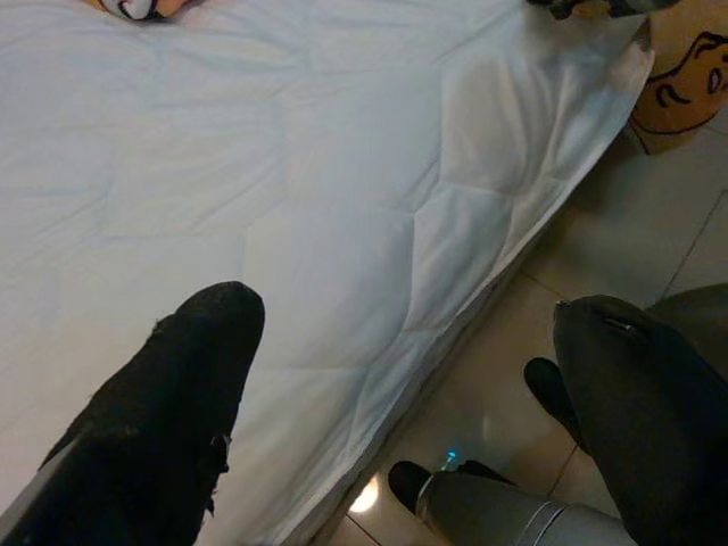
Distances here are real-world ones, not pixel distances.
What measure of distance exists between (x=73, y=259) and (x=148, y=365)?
0.278m

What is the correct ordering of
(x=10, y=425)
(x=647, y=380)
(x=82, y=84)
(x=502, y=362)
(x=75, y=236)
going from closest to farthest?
1. (x=647, y=380)
2. (x=10, y=425)
3. (x=75, y=236)
4. (x=82, y=84)
5. (x=502, y=362)

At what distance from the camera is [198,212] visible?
0.997 feet

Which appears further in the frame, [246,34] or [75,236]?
[246,34]

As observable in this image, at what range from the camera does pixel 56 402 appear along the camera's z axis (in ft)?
0.867

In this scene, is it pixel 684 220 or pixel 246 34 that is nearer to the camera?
pixel 246 34

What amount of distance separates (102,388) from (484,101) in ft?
1.093

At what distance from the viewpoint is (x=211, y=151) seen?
31.9cm

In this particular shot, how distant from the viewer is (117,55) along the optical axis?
0.356 meters

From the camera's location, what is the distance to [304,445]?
289 mm

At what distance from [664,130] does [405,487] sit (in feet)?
2.053

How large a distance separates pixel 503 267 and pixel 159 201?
0.897 feet

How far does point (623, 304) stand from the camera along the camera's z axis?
0.087 metres

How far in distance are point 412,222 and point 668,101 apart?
1.279 feet

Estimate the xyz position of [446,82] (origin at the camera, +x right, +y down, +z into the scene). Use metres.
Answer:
(0.056, -0.141, 0.337)

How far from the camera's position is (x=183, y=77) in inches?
13.50

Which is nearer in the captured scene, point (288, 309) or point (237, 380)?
point (237, 380)

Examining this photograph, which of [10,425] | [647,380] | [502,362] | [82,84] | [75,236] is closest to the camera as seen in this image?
[647,380]

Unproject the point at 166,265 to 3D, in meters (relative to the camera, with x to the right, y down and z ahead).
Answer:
(-0.128, -0.006, 0.292)

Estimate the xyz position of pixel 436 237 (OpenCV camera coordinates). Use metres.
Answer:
(0.047, -0.026, 0.325)

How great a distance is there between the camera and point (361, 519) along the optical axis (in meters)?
0.756

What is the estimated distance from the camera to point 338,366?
29.6 cm

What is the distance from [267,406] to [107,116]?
0.242 metres
